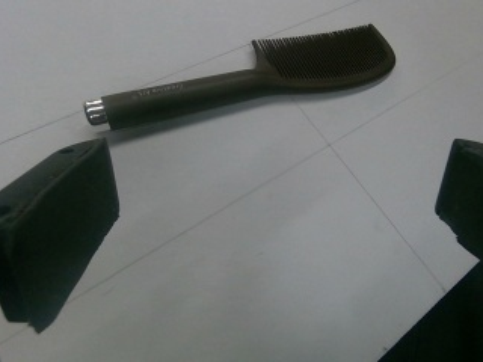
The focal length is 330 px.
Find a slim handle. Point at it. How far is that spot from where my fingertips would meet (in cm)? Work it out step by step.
Where the fingertips would meet: pixel (271, 166), depth ≈ 10.8 cm
Slim handle: pixel (178, 94), depth ≈ 18.4 cm
Ahead = object depth − fingertip depth = 18.4 − 10.8 = 7.6 cm
Right of the fingertips ≈ -4.9 cm
Down from the fingertips ≈ -4.4 cm
Total distance = √(ahead² + right² + down²) = √(7.6² + (-4.9)² + (-4.4)²) = 10.1 cm
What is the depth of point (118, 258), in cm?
16.1
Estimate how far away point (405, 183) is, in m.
0.21
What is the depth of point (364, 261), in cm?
18.2
